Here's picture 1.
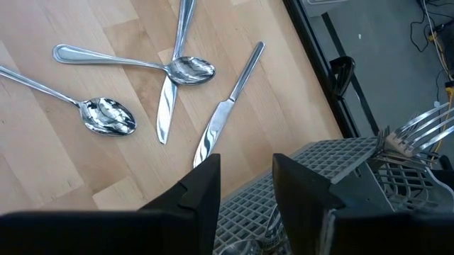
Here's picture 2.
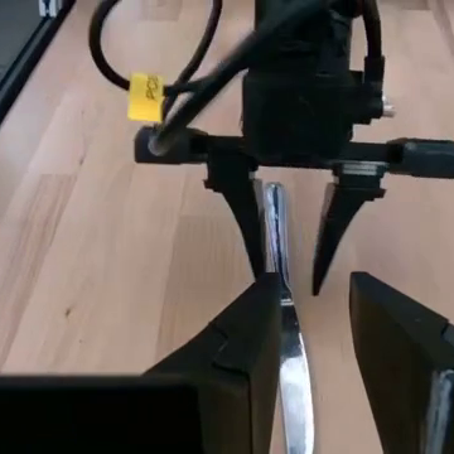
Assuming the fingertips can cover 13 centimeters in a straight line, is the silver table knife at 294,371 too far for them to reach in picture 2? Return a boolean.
True

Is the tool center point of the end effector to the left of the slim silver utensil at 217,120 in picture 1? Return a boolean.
False

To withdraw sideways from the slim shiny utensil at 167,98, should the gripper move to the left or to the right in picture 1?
Right.

